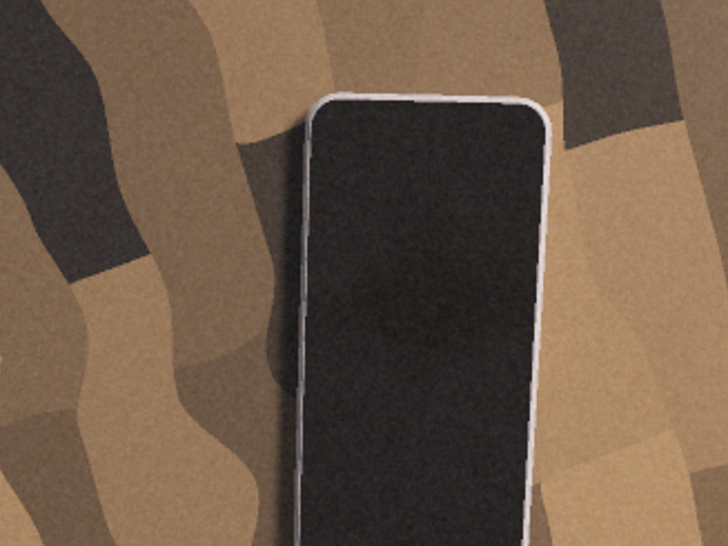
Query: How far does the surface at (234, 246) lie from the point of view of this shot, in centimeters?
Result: 34.8 cm
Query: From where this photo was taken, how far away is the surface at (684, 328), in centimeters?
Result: 34.2 cm
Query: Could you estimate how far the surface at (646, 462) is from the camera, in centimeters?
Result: 34.4 cm
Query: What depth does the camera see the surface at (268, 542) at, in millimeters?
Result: 352 mm
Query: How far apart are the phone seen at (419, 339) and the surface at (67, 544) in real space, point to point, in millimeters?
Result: 136 mm
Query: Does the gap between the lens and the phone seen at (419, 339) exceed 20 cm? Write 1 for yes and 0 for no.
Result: 1
